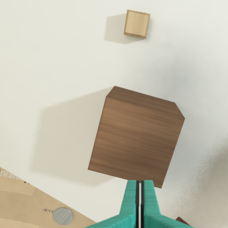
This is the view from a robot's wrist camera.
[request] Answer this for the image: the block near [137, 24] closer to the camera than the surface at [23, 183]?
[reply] Yes.
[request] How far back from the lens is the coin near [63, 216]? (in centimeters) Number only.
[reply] 27.3
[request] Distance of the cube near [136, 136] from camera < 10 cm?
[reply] No.
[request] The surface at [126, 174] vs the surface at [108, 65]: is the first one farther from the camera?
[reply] No.
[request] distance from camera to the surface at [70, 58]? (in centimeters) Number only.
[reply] 23.1
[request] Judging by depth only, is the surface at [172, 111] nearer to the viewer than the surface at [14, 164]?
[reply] Yes.
